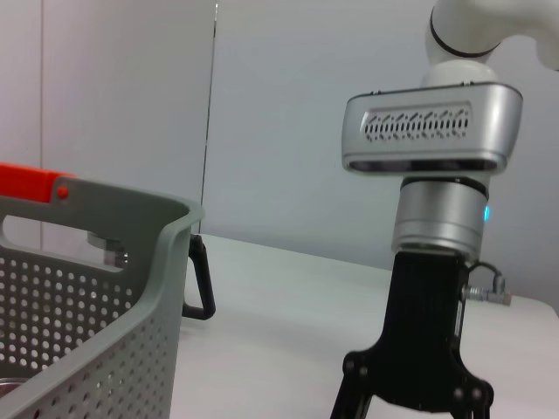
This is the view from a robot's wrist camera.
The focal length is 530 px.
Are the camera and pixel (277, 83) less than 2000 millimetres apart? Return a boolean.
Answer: True
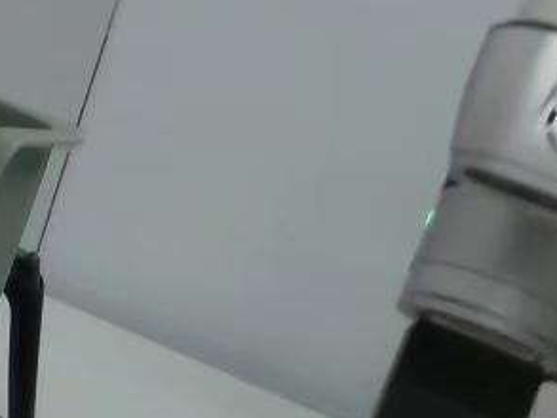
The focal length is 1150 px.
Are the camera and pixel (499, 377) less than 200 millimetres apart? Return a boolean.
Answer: False
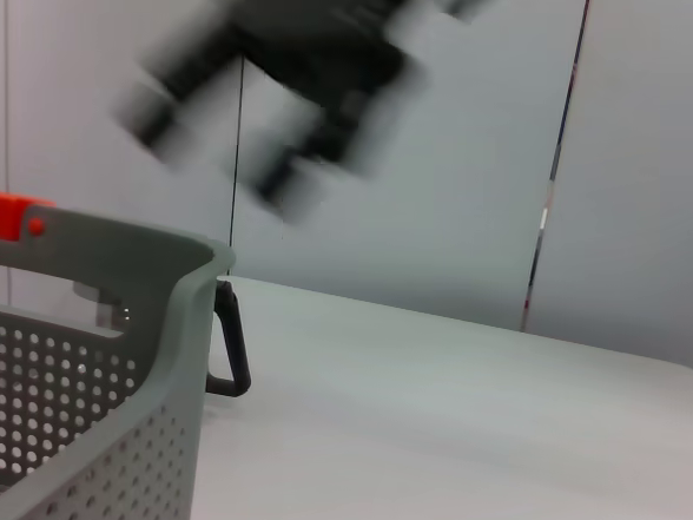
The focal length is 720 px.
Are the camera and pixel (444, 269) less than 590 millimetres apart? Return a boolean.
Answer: False
